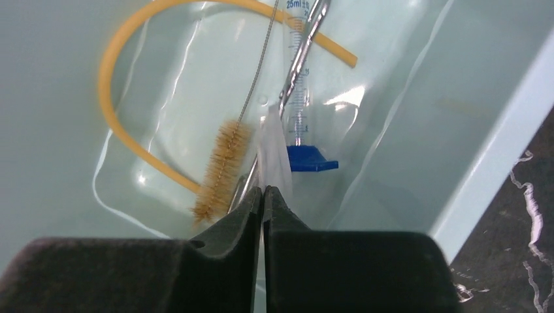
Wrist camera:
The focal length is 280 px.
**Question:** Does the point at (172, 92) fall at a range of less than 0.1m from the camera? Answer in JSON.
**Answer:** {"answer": false}

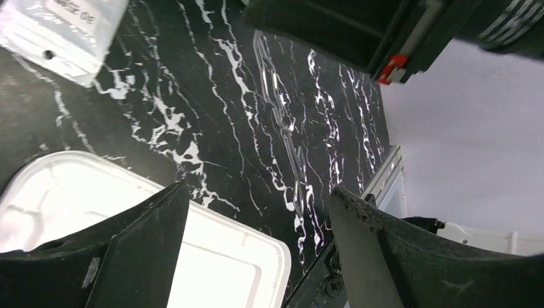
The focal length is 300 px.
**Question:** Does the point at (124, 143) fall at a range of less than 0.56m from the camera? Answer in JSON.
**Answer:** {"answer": true}

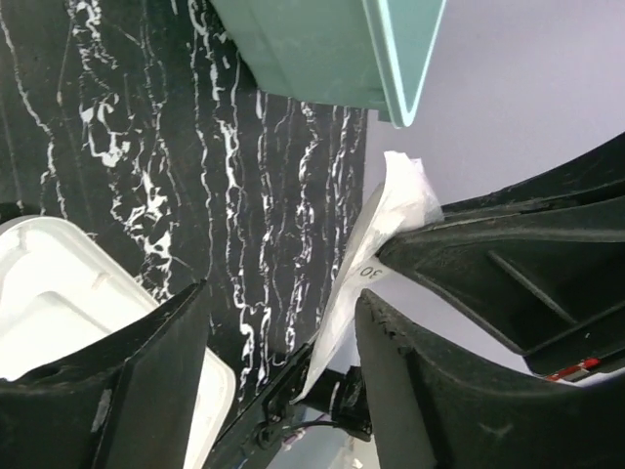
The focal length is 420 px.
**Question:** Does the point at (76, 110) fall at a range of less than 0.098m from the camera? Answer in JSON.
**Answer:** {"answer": false}

